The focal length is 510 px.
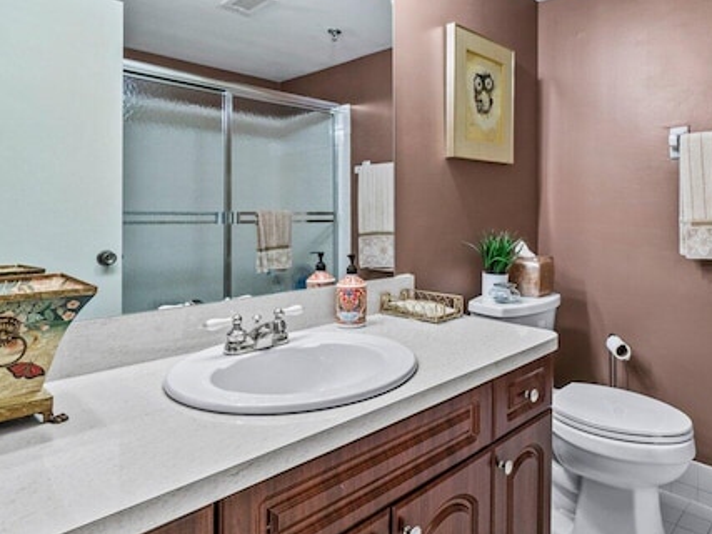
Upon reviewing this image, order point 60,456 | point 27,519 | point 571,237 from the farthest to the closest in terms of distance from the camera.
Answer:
point 571,237
point 60,456
point 27,519

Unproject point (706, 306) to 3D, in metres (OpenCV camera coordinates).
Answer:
(1.43, 0.16, 1.95)

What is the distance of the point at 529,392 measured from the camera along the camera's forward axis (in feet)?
4.28

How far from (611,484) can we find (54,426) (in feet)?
5.37

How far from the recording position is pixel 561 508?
6.75 ft

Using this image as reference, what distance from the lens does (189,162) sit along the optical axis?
1267mm

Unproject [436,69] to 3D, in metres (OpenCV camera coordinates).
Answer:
(0.31, -0.75, 1.86)

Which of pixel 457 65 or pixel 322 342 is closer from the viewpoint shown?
pixel 322 342

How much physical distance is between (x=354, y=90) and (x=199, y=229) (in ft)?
2.17

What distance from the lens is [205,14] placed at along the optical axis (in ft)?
4.24

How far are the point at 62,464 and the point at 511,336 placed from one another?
1016 millimetres

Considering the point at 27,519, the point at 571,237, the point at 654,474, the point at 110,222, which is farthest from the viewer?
the point at 571,237

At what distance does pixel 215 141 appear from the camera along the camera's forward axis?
51.1 inches

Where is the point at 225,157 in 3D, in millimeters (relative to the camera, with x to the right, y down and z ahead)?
(-321, -278, 1316)

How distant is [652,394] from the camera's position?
2.13m

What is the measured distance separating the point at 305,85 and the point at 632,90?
4.94ft

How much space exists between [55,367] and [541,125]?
7.13 feet

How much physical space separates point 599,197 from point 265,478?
2019 millimetres

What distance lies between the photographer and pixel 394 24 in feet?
5.54

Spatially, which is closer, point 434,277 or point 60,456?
point 60,456

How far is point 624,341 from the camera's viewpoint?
2.20m

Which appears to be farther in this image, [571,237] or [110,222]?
[571,237]

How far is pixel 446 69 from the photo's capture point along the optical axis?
6.21 ft
